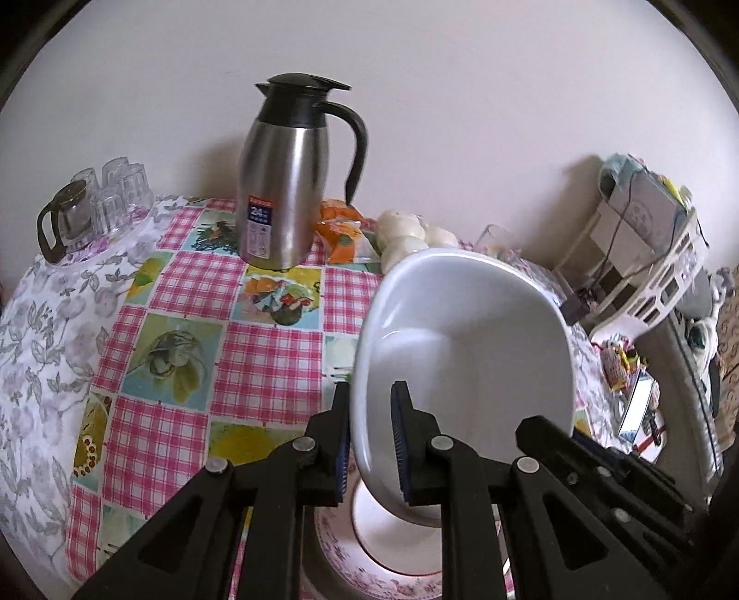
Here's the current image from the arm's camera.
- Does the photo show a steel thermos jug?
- Yes
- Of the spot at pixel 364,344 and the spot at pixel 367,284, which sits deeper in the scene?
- The spot at pixel 367,284
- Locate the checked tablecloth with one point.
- 257,359
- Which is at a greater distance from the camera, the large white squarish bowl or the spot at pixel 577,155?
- The spot at pixel 577,155
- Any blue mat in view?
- No
